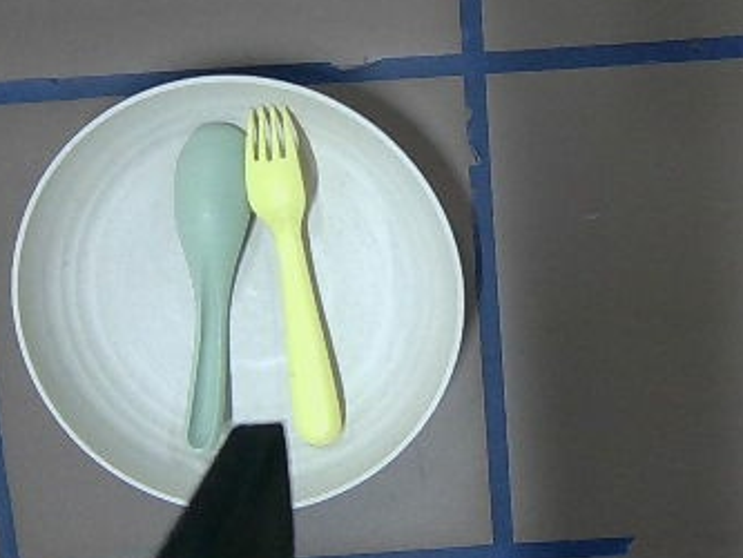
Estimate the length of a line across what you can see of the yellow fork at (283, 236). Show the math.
Real size ≈ 15.4 cm
Endpoints: (262, 107), (318, 444)
Apparent size = √((318 - 262)² + (444 - 107)²) = 342 px
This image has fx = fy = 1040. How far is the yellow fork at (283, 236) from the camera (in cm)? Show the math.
Distance from the camera = focal length · real size / apparent size = 1040 · 15.4 / 342 = 46.8 cm
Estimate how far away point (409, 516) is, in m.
0.501
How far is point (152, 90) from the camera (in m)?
0.438
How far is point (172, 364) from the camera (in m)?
0.486
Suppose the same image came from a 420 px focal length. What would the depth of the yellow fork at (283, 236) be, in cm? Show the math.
Distance from the camera = focal length · real size / apparent size = 420 · 15.4 / 342 = 18.9 cm
